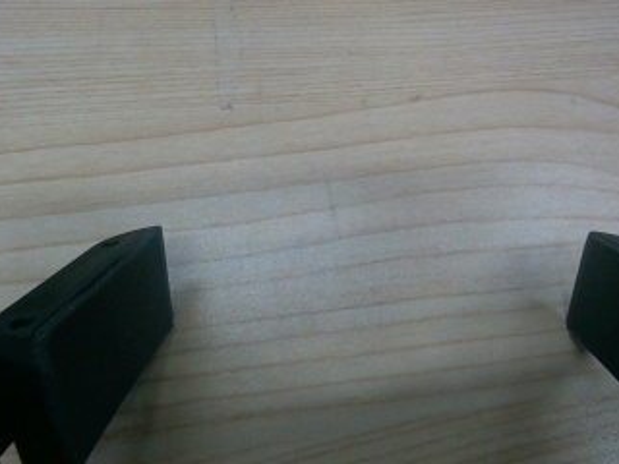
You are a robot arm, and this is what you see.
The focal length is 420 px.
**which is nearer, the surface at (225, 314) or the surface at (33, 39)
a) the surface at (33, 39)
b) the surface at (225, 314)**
b) the surface at (225, 314)

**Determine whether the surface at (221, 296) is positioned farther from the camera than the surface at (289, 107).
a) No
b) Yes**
a) No

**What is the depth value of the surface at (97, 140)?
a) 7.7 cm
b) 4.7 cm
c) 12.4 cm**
c) 12.4 cm

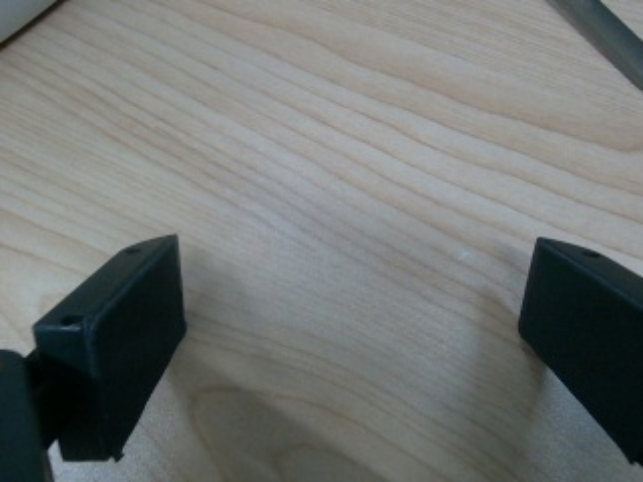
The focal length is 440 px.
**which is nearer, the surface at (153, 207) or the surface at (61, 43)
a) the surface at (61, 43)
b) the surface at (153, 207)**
b) the surface at (153, 207)

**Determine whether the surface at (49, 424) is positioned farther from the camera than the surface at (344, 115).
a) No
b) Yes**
a) No

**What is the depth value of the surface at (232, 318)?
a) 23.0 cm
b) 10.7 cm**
b) 10.7 cm

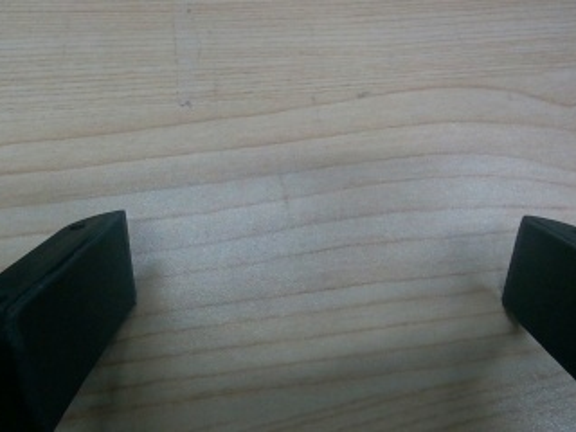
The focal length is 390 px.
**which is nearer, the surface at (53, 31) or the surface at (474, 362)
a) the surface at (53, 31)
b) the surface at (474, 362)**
b) the surface at (474, 362)

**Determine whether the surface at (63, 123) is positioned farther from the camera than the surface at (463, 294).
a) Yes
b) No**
a) Yes

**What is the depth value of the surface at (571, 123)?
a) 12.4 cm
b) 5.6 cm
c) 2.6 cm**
a) 12.4 cm

